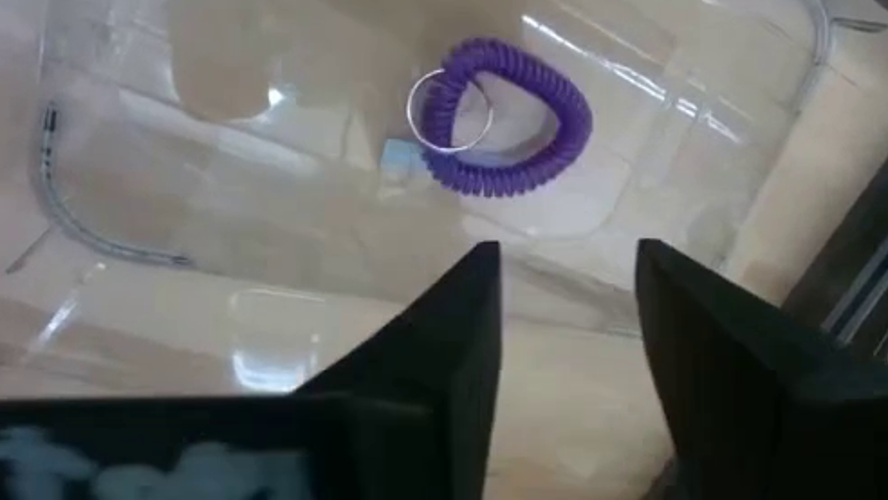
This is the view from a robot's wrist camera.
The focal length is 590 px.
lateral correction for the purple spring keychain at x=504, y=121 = 1.7cm to the left
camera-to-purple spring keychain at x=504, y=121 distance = 18.9cm
